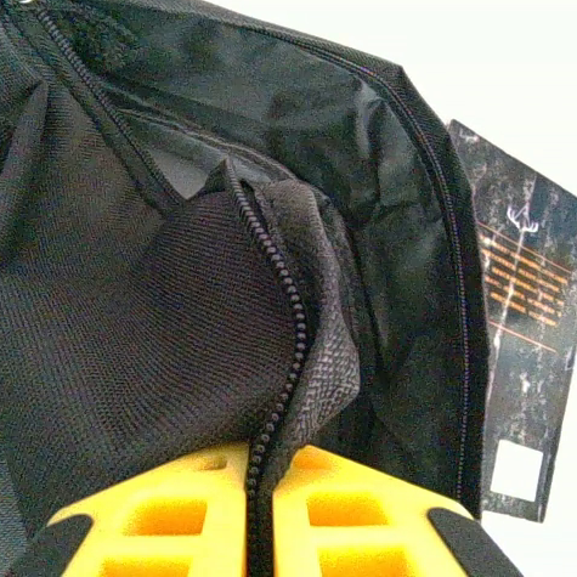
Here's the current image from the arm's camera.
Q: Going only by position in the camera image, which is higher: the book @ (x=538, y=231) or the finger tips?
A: The book @ (x=538, y=231)
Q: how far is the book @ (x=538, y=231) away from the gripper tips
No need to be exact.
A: Approx. 12 inches
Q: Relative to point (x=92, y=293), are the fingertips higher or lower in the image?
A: Lower
